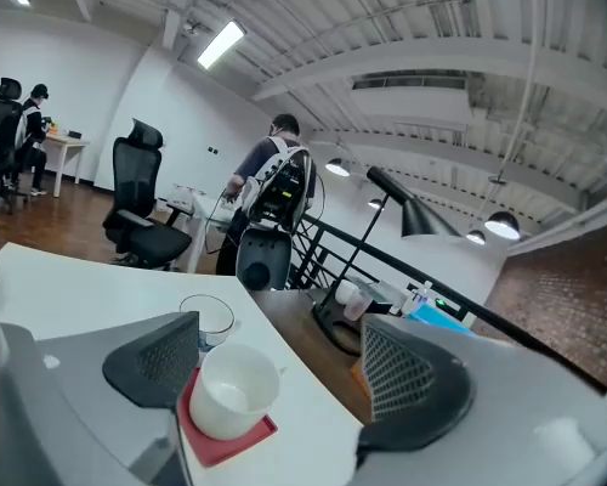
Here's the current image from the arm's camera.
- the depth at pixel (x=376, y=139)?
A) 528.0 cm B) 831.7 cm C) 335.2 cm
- C
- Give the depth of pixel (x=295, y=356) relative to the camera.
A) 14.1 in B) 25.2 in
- A
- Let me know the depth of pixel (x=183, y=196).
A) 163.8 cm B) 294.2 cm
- B
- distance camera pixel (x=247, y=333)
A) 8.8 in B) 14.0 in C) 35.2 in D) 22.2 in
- B
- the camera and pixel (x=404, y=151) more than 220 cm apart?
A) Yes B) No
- A
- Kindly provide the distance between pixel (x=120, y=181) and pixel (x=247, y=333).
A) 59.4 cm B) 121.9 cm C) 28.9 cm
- B
